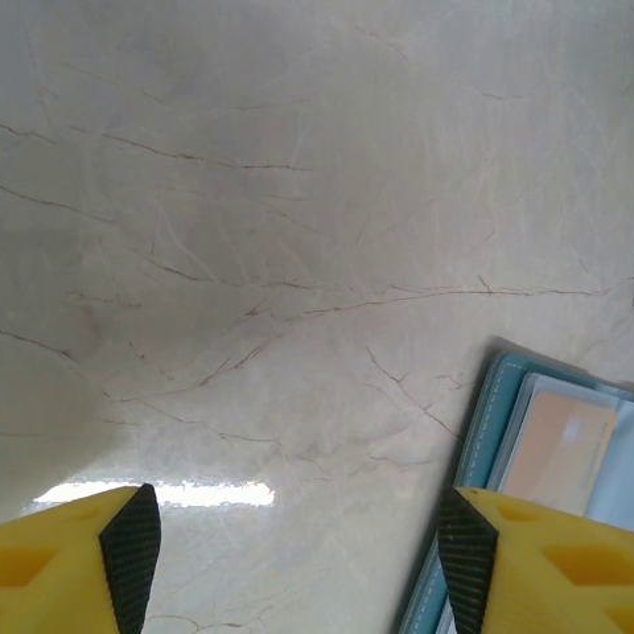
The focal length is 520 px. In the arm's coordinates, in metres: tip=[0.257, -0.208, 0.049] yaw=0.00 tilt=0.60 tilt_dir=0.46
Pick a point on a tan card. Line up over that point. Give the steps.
Tan card: pixel (559, 449)
Spot straight below the gripper: (225, 447)
Error right in the picture ≈ 0.112 m
Error up in the picture ≈ -0.024 m
Picture right, in the arm's axes = (cos(yaw), sin(yaw)) = (cos(0.00), sin(0.00)) = (1.000, 0.000)
Picture up, in the arm's axes = (-sin(yaw), cos(yaw)) = (0.000, 1.000)
Move = error right × picture right + error up × picture up = 0.112 × (1.000, 0.000) + (-0.024) × (0.000, 1.000) = (0.112, -0.024) m
Goal = tip + move = (0.257, -0.208) + (0.112, -0.024) = (0.369, -0.232) m
Length of the move = √(0.112² + (-0.024)²) = 0.115 m
Lined up already (within 0.02 m)? 0.115 ≥ 0.02, so no
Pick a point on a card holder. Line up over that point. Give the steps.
Card holder: pixel (593, 449)
Spot straight below the gripper: (225, 447)
Error right in the picture ≈ 0.134 m
Error up in the picture ≈ -0.029 m
Picture right, in the arm's axes = (cos(yaw), sin(yaw)) = (cos(0.00), sin(0.00)) = (1.000, 0.000)
Picture up, in the arm's axes = (-sin(yaw), cos(yaw)) = (0.000, 1.000)
Move = error right × picture right + error up × picture up = 0.134 × (1.000, 0.000) + (-0.029) × (0.000, 1.000) = (0.134, -0.029) m
Goal = tip + move = (0.257, -0.208) + (0.134, -0.029) = (0.391, -0.237) m
Length of the move = √(0.134² + (-0.029)²) = 0.137 m
Lined up already (within 0.02 m)? 0.137 ≥ 0.02, so no
